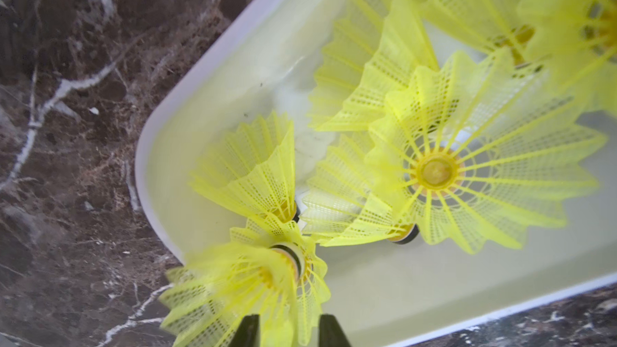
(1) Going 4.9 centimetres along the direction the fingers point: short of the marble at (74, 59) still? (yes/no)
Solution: yes
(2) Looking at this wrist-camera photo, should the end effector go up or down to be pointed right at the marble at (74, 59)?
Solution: up
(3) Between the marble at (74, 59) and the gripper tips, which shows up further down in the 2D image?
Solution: the gripper tips
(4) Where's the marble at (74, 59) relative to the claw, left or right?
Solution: left
